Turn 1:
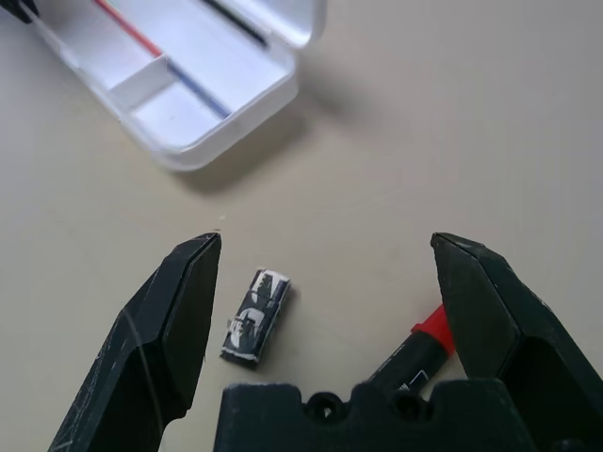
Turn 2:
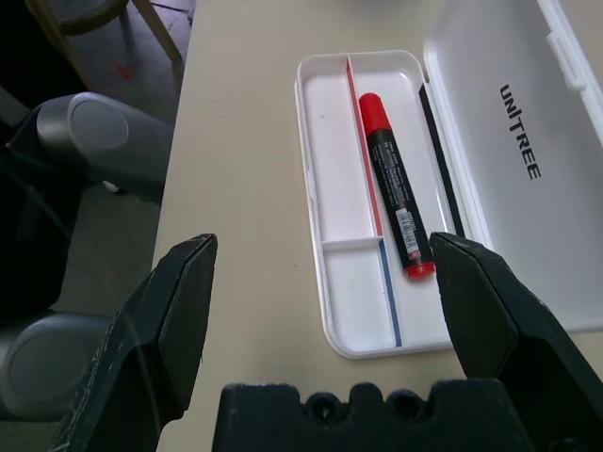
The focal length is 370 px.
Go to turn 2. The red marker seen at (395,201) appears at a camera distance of 216 millimeters.
